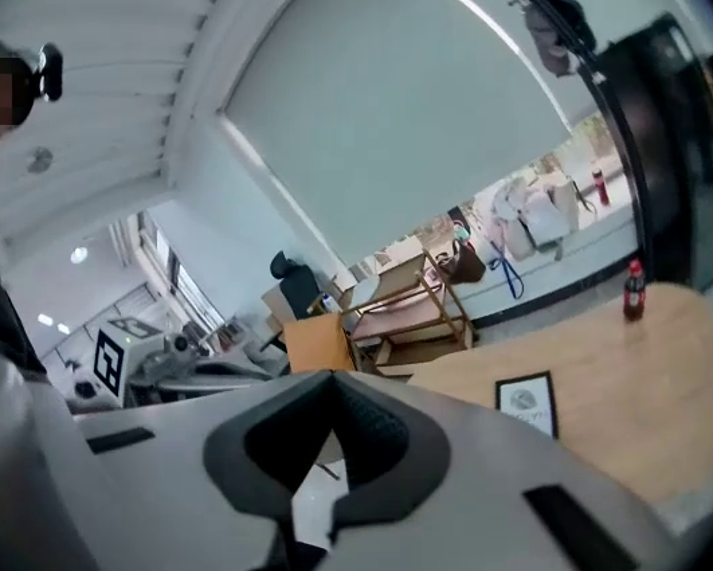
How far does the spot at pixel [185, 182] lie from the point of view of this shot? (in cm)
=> Roughly 153.4 centimetres.
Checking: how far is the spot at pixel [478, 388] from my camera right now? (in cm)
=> I'd estimate 52.5 centimetres.
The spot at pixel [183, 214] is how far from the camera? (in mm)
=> Roughly 1832 millimetres.
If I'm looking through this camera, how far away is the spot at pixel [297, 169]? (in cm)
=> 134.4 centimetres.
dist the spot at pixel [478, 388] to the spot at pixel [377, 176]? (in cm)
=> Approximately 120.9 centimetres.
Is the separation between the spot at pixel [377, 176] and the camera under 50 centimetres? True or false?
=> false
